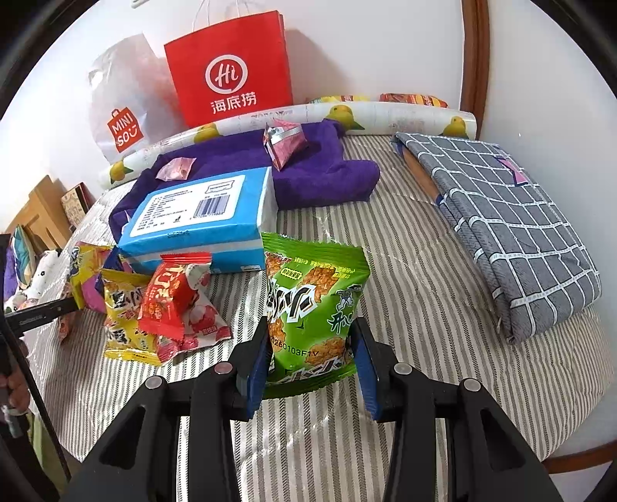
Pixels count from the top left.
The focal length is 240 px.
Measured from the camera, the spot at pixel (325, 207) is 10 inches away.
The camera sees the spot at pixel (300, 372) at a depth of 4 inches.
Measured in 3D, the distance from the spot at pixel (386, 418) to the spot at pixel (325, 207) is 9 inches.
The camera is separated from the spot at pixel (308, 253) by 4 inches.
